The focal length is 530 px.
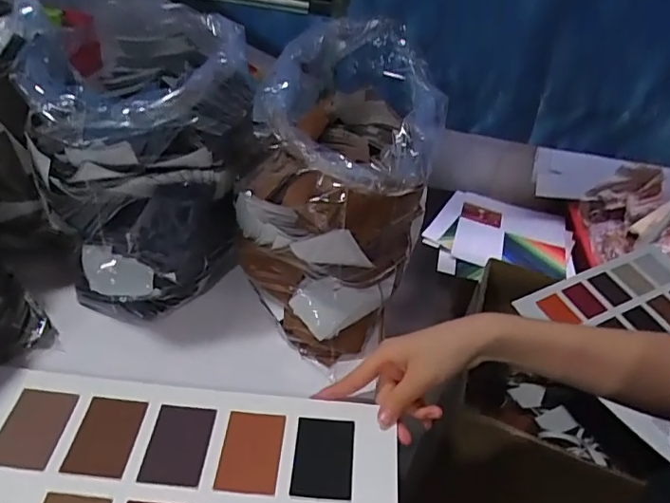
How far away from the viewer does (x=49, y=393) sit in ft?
1.52

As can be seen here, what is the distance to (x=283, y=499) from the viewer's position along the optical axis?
15.99 inches

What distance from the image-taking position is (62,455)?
0.42 metres

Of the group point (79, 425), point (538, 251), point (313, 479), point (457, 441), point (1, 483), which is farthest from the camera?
point (538, 251)

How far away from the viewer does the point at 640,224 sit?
1580 mm

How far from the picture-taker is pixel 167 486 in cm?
40.9

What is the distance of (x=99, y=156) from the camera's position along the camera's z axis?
41.6cm

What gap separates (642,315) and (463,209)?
0.88m

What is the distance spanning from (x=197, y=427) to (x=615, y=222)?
5.163 ft

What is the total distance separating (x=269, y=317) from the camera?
1.792ft

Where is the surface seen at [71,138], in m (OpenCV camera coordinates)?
(-0.197, -0.085, 0.402)

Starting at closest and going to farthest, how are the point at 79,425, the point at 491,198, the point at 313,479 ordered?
the point at 79,425 → the point at 313,479 → the point at 491,198

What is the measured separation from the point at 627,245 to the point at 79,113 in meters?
1.58

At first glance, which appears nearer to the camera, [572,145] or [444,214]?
[572,145]

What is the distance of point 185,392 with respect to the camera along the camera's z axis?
46.9 centimetres

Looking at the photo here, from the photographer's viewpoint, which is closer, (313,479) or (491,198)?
(313,479)

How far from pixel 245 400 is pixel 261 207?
0.17 metres

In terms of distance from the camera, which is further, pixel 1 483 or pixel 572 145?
pixel 572 145

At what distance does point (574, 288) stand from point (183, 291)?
0.71m

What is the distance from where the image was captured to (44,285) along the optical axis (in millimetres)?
566

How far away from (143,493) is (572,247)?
5.293 ft

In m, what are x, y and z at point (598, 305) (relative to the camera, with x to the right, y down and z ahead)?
(0.466, 0.095, 0.940)

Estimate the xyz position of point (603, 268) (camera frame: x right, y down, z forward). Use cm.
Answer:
(49.6, 3.1, 98.3)
